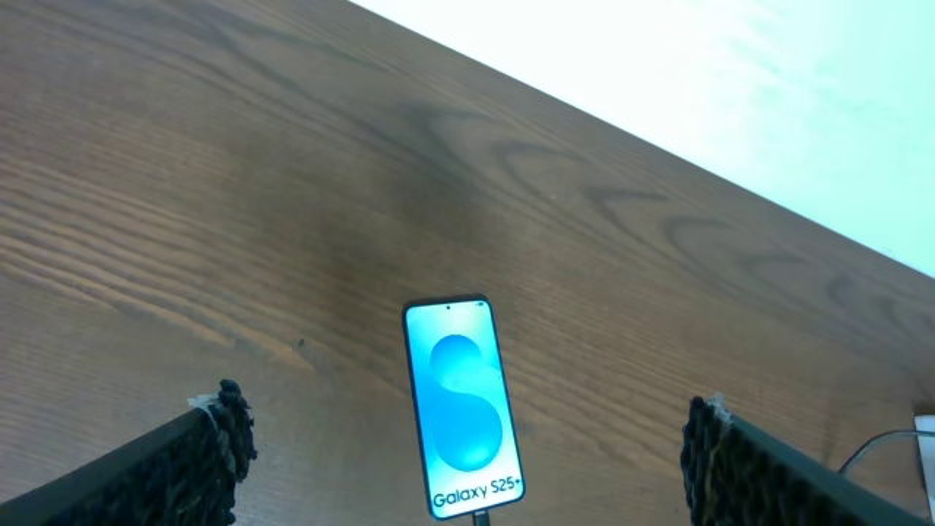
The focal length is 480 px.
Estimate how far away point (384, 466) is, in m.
0.339
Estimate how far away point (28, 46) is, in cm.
35.6
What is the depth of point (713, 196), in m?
0.555
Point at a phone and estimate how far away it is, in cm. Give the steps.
Location: (469, 447)
Endpoints: (414, 412), (507, 397)
Span in pixels = √((507 − 414)² + (412 − 397)²) = 94 px
Actual span ≈ 7.4 cm
Distance = focal length × actual span ÷ span in pixels = 480 × 7.4 ÷ 94 = 37.8 cm
